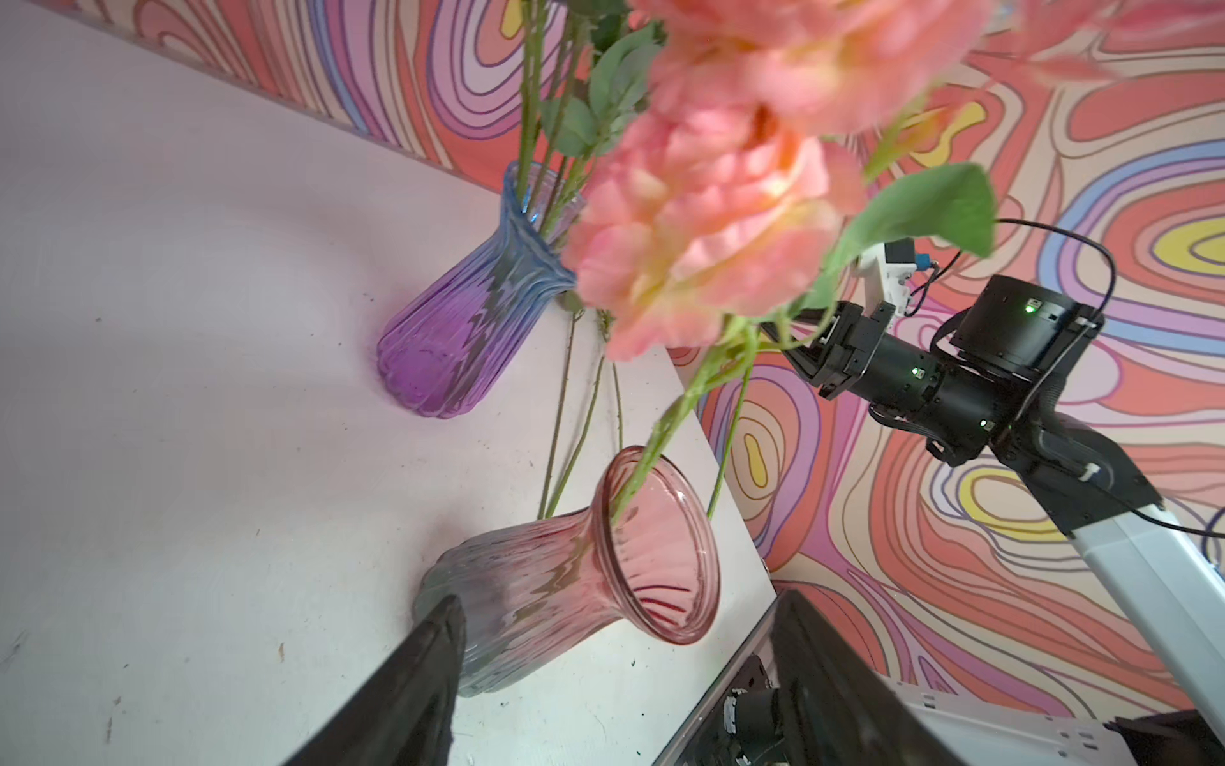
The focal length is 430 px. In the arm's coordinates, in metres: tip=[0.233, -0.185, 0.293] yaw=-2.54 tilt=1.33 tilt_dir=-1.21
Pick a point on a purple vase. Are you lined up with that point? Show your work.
Purple vase: pixel (448, 344)
Going straight down, the gripper lands at: (252, 743)
Error right in the image ≈ 0.000 m
Error up in the image ≈ 0.235 m
Image right, in the arm's axes = (cos(yaw), sin(yaw)) = (cos(-2.54), sin(-2.54)) = (-0.824, -0.566)
Image up, in the arm's axes = (-sin(yaw), cos(yaw)) = (0.566, -0.824)
Move = error right * image right + error up * image up = 0.000 * (-0.824, -0.566) + 0.235 * (0.566, -0.824) = (0.133, -0.194) m
New position = tip + move = (0.233, -0.185) + (0.133, -0.194) = (0.366, -0.379) m
Length of the move = sqrt(0.133^2 + (-0.194)^2) = 0.235 m
Lined up (within 0.02 m)? 0.235 >= 0.02, so no
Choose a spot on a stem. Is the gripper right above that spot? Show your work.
Stem: pixel (571, 461)
Going straight down, the gripper lands at: (252, 743)
Error right in the image ≈ 0.198 m
Error up in the image ≈ 0.257 m
Image right, in the arm's axes = (cos(yaw), sin(yaw)) = (cos(-2.54), sin(-2.54)) = (-0.824, -0.566)
Image up, in the arm's axes = (-sin(yaw), cos(yaw)) = (0.566, -0.824)
Move = error right * image right + error up * image up = 0.198 * (-0.824, -0.566) + 0.257 * (0.566, -0.824) = (-0.018, -0.324) m
New position = tip + move = (0.233, -0.185) + (-0.018, -0.324) = (0.215, -0.509) m
Length of the move = sqrt((-0.018)^2 + (-0.324)^2) = 0.324 m
Lined up (within 0.02 m)? 0.324 >= 0.02, so no
